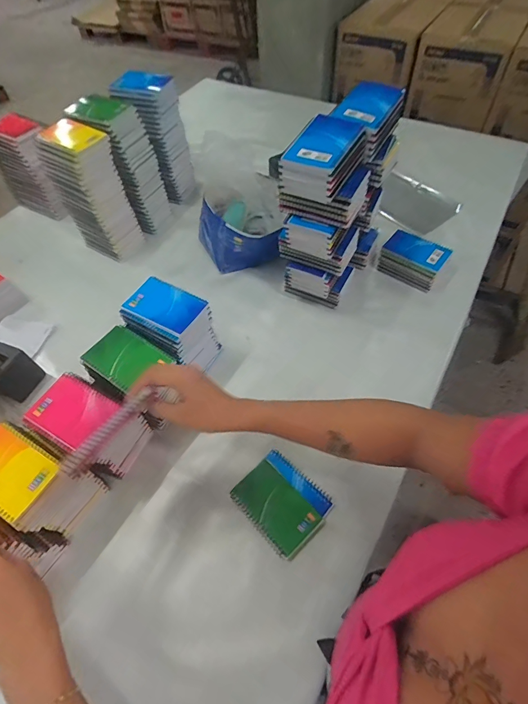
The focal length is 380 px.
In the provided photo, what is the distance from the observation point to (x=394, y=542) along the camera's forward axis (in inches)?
55.96

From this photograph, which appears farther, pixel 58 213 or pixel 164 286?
pixel 58 213

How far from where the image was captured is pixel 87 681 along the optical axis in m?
0.500

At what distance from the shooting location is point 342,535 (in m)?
0.590

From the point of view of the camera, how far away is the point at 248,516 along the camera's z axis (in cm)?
60.8

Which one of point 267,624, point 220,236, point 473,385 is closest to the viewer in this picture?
point 267,624

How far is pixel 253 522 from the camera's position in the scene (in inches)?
23.71

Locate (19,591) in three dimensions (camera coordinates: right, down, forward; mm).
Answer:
(-240, 236, 374)

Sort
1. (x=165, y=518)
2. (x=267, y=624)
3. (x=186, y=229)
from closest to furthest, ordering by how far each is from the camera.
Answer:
(x=267, y=624)
(x=165, y=518)
(x=186, y=229)

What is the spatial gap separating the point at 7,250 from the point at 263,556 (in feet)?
3.311

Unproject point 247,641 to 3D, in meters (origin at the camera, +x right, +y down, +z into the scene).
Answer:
(-0.023, 0.400, 0.526)

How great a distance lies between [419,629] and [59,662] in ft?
1.081

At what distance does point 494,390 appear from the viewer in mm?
1897

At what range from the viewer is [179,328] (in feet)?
2.070

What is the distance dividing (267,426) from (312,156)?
40.3cm

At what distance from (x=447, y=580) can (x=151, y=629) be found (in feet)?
1.528

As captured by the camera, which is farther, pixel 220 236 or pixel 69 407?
pixel 220 236

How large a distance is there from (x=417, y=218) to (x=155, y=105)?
786mm

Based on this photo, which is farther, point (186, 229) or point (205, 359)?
point (186, 229)

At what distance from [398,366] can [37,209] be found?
3.551 ft

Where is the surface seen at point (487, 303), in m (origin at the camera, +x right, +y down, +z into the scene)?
(1.223, -0.267, 2.085)

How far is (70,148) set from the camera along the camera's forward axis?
0.751 m

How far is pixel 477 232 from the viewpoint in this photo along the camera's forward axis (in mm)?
1083
